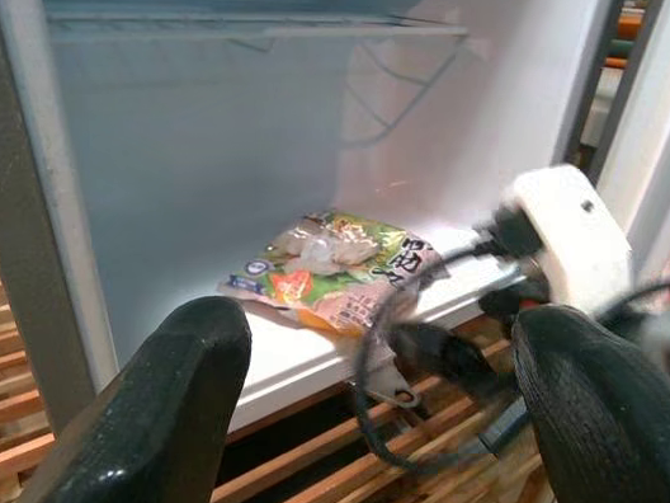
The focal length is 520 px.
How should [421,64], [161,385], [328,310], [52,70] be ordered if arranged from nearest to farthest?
[161,385] → [52,70] → [328,310] → [421,64]

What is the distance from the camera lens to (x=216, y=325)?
0.085 metres

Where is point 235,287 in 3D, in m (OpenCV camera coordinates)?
(-0.073, 0.027, 0.383)

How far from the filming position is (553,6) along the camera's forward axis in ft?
1.282

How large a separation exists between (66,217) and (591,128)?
14.41 inches

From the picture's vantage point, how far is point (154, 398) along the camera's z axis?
0.212 feet

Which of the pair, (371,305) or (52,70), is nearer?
(52,70)

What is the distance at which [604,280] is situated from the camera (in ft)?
0.683

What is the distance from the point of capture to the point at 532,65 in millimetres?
417

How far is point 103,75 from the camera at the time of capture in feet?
1.224

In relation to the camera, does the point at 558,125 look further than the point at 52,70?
Yes

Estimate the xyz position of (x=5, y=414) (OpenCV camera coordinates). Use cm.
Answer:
(-21.3, 10.6, 33.2)

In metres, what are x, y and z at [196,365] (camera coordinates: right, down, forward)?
(-0.019, 0.016, 0.072)

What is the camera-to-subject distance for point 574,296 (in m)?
0.205

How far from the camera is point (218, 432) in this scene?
0.084m

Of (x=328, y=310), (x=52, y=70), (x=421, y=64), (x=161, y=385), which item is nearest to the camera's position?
(x=161, y=385)

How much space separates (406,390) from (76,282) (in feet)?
0.805

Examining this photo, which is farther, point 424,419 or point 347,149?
point 347,149

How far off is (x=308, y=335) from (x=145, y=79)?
229 mm

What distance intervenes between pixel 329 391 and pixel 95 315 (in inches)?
7.36

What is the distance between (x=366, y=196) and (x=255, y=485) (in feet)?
1.141

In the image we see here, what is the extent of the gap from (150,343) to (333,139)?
0.473 metres

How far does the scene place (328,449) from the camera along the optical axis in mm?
332
